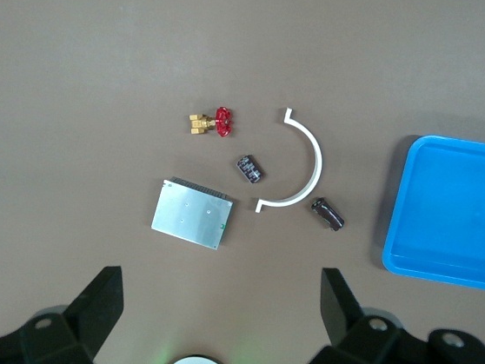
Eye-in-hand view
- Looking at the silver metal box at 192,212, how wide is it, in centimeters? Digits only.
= 13.0
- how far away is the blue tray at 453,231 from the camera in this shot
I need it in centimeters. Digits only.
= 63.1
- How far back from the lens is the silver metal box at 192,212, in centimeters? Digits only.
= 61.4
